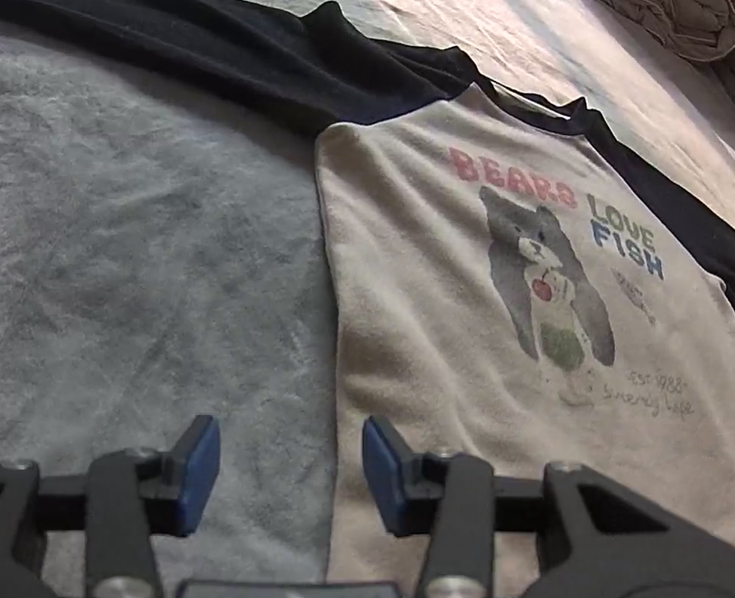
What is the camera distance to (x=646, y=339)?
0.347 metres

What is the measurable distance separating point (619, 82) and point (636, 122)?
107 millimetres

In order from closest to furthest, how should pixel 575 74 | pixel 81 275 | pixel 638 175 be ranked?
pixel 81 275
pixel 638 175
pixel 575 74

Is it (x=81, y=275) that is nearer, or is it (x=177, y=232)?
(x=81, y=275)

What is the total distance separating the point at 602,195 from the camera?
1.399 ft

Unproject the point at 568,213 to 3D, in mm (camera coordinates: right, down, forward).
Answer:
(145, -60, 384)

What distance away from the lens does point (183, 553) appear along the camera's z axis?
0.544 feet

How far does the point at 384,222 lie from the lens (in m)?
0.292

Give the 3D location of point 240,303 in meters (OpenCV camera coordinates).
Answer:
(-0.053, 0.002, 0.232)

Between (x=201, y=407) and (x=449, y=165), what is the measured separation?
224mm

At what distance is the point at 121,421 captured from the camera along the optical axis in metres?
0.181

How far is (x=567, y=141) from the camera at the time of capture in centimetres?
45.6

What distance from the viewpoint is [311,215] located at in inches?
10.90

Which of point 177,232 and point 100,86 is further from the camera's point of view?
point 100,86

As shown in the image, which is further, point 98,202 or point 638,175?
point 638,175

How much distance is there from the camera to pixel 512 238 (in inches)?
13.19

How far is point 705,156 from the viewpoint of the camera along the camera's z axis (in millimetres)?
667

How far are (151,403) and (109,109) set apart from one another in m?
0.161

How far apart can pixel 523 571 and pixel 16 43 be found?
1.236 ft

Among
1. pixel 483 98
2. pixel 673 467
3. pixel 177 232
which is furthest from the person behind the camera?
pixel 483 98

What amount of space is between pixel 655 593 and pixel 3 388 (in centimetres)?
19.6

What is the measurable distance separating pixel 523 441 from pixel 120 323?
0.185m

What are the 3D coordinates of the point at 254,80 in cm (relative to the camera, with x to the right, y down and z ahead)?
(-6.3, -12.6, 30.4)
